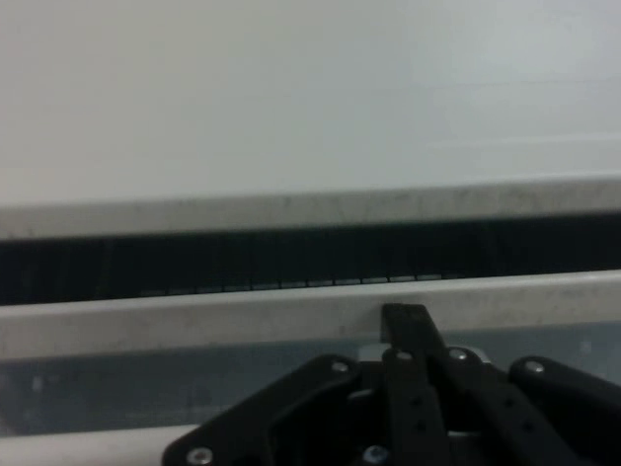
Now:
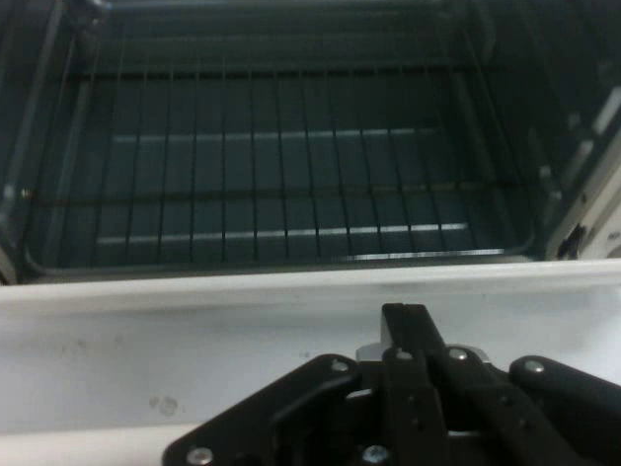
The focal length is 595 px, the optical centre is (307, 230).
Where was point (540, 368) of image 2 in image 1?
on the gripper
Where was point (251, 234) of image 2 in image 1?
hidden
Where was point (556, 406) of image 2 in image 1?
on the gripper
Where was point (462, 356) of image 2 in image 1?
on the gripper
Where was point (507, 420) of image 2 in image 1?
on the gripper
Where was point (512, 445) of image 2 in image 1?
on the gripper
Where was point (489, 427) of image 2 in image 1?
on the gripper
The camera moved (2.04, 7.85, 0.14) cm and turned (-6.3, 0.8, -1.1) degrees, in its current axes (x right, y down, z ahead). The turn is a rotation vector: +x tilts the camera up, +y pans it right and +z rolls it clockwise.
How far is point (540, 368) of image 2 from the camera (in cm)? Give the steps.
Match in image 1: it moves with the camera, so can't triangulate
Depth by eye ~ 13.3 cm
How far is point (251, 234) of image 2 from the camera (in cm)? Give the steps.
Match in image 1: hidden, so can't triangulate
Depth by eye ~ 46.8 cm
